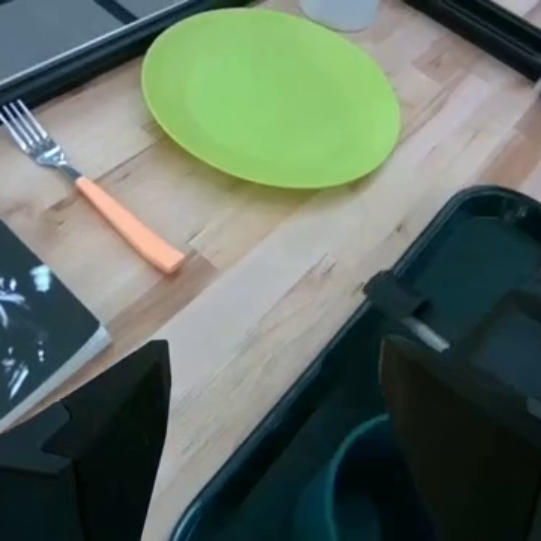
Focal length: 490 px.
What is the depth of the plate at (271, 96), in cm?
47.1
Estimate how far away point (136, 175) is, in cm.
41.3
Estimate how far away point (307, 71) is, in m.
0.52
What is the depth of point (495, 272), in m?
0.42
